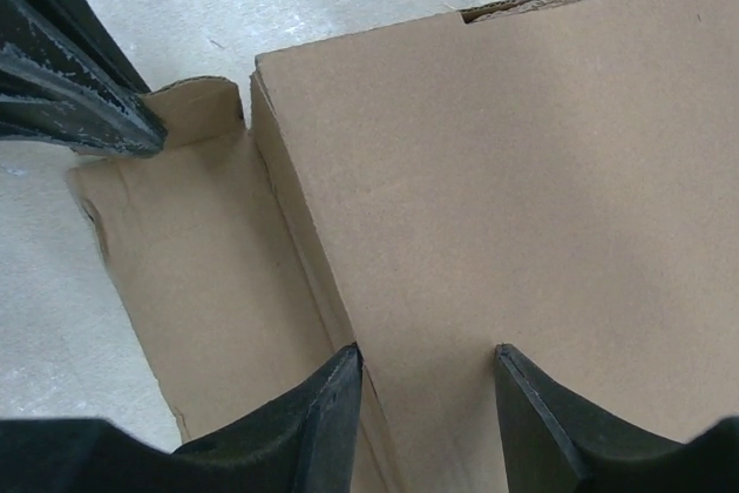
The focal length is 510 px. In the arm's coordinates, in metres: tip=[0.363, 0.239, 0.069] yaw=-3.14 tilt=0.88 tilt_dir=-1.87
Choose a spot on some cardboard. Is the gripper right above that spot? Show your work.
Cardboard: pixel (534, 175)
Going straight down, the gripper lands at: (428, 340)
Offset right in the image ≈ 0.030 m
Offset up in the image ≈ 0.049 m
Image right, in the arm's axes = (cos(yaw), sin(yaw)) = (cos(-3.14), sin(-3.14)) = (-1.000, -0.002)
Image up, in the arm's axes = (-sin(yaw), cos(yaw)) = (0.002, -1.000)
Move = offset right * image right + offset up * image up = 0.030 * (-1.000, -0.002) + 0.049 * (0.002, -1.000) = (-0.030, -0.049) m
New position = tip + move = (0.363, 0.239) + (-0.030, -0.049) = (0.333, 0.190) m
Distance to move = sqrt((-0.030)^2 + (-0.049)^2) = 0.057 m
Lined up (within 0.02 m)? 0.057 >= 0.02, so no
